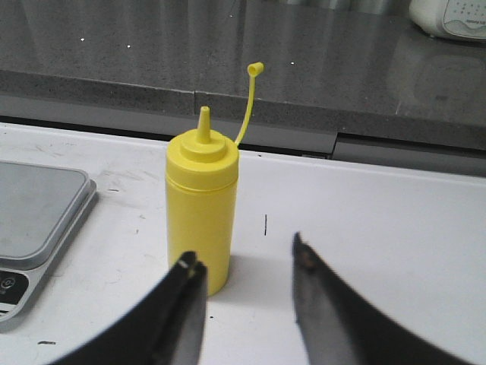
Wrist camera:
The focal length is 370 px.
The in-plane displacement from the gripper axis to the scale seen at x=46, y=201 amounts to 0.223 m left and 0.107 m down.
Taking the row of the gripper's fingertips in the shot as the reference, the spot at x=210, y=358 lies below it.
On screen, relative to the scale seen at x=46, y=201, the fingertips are lower.
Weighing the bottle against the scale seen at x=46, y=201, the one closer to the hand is the bottle.
